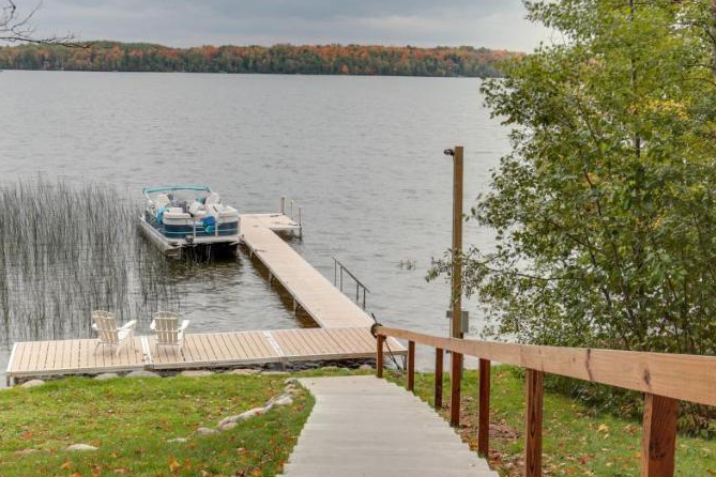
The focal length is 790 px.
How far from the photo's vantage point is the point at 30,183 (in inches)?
1534

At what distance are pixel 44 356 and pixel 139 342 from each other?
1.92 m

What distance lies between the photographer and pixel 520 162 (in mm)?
11872

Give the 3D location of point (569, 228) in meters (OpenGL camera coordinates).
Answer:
(2.67, 0.15, -10.28)

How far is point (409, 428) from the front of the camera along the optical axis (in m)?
6.04

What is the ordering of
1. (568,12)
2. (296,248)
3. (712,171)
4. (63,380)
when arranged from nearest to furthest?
1. (712,171)
2. (568,12)
3. (63,380)
4. (296,248)

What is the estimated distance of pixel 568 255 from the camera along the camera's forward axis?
1034 cm

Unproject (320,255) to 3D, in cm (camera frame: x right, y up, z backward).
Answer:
(-146, -60, -2978)

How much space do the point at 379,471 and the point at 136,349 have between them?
12747mm

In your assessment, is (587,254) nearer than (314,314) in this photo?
Yes

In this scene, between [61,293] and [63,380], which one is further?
[61,293]

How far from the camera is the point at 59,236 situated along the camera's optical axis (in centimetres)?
2266

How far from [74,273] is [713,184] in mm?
16910

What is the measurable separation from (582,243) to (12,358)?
36.4 ft

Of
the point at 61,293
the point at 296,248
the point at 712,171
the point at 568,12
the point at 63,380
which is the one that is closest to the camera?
the point at 712,171

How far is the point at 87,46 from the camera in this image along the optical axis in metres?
5.55

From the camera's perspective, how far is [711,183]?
30.2 feet

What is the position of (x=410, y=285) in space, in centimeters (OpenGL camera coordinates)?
(164, -147, -2571)

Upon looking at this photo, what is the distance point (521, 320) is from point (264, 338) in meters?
7.39

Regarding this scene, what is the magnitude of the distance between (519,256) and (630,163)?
2749 mm

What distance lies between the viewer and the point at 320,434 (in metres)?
5.76

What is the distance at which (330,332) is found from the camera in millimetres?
18159
